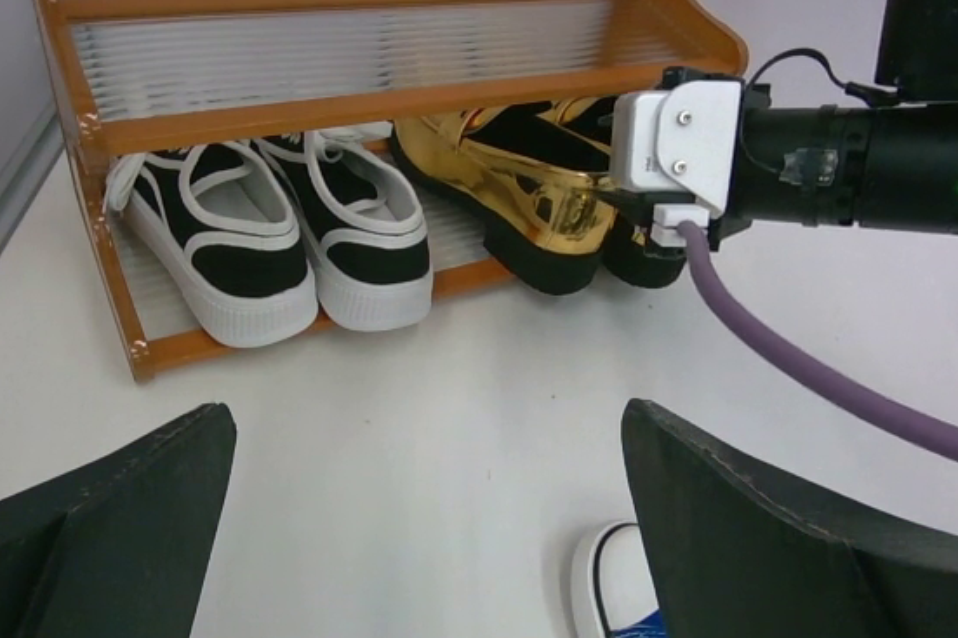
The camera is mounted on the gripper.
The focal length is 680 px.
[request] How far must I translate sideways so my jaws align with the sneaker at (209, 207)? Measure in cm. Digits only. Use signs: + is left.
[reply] 13.4
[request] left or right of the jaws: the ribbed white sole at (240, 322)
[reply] left
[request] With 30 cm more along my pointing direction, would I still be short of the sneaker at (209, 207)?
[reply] no
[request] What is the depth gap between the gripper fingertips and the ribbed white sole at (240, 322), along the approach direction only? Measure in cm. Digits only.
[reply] 19.0
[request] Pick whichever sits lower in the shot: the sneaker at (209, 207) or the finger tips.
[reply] the finger tips
